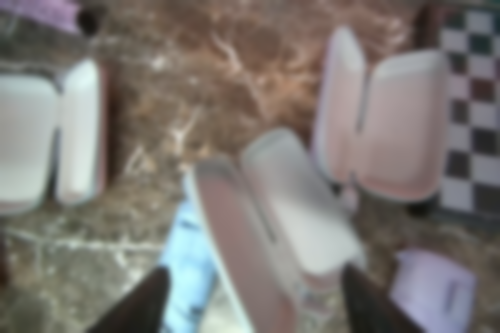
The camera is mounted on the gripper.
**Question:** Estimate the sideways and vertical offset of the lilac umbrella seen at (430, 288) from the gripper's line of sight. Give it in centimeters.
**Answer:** right: 17.7, down: 10.5

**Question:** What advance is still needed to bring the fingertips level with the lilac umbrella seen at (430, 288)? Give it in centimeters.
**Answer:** 6.2

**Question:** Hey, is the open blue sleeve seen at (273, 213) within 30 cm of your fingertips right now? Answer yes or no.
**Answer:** yes

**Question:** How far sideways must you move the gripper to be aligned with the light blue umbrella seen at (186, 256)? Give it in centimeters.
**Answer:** left: 7.4

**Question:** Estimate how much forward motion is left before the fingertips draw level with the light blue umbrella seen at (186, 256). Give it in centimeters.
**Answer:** 8.2

